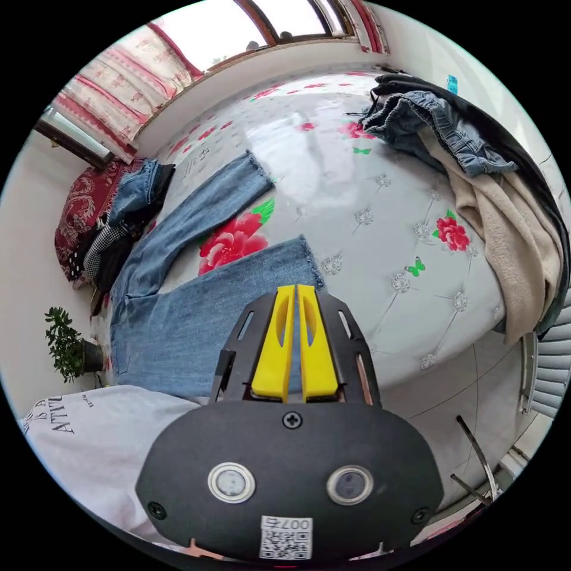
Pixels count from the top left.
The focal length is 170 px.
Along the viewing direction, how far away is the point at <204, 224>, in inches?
22.0
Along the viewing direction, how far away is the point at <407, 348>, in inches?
11.5
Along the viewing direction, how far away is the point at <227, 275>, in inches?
17.2
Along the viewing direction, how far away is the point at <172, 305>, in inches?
20.6
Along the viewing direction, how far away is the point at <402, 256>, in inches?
13.0
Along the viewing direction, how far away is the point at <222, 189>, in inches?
21.9
